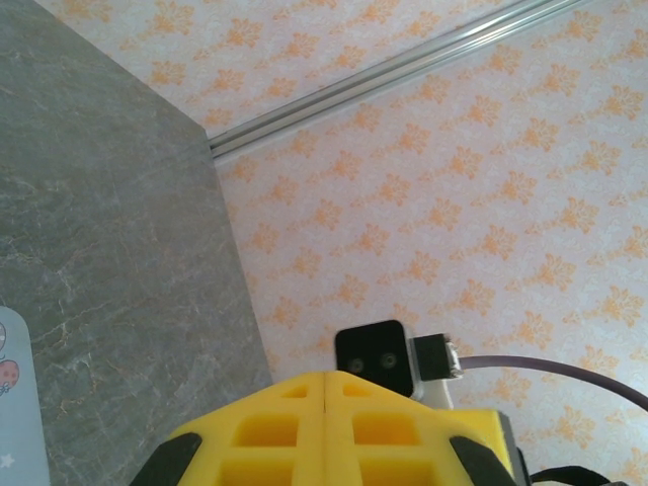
Prompt: The point at x=266, y=143 — depth?
A: 155.3 cm
B: 320.9 cm
C: 75.2 cm
D: 663.2 cm
Response: C

Prompt: The point at x=439, y=444 further away than the point at x=124, y=313?
A: Yes
B: No
Response: B

Prompt: What is the Euclidean distance between the point at x=230, y=294 and the point at x=381, y=316?
A: 24.7 cm
B: 11.8 cm
Response: A

Prompt: Work out how far the point at x=230, y=294 is from the camera's viewpoint.
A: 122.1 cm
B: 59.7 cm
Response: B

Prompt: At what distance from the camera does the point at x=303, y=230 appear?
A: 71.5 cm
B: 131.6 cm
Response: A

Prompt: From where this photo was taken, how far away is the point at x=381, y=316?
A: 65.8 cm
B: 93.0 cm
Response: A

Prompt: what depth is the point at x=242, y=342 at
A: 35.8 cm
B: 58.0 cm
C: 94.0 cm
Response: B

